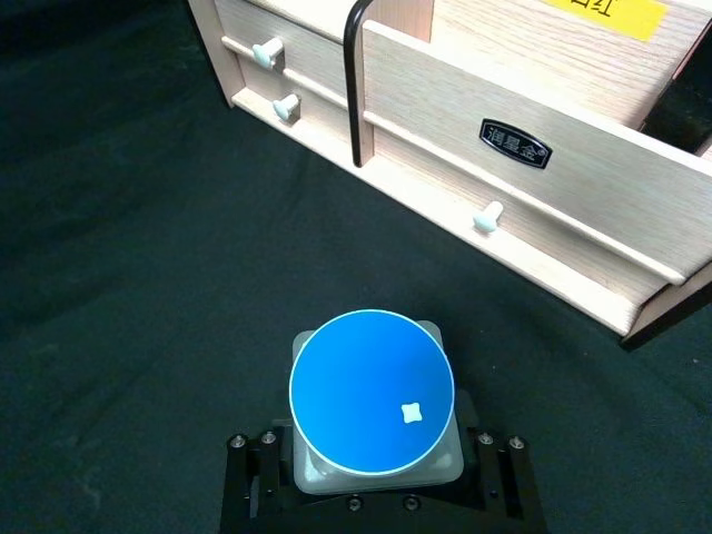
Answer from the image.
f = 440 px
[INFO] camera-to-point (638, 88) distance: 7.2 inches
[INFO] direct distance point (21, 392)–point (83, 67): 9.8 inches
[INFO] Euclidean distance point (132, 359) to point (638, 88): 10.1 inches
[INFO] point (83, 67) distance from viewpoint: 12.9 inches
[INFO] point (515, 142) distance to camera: 6.8 inches
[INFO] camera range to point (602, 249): 7.4 inches
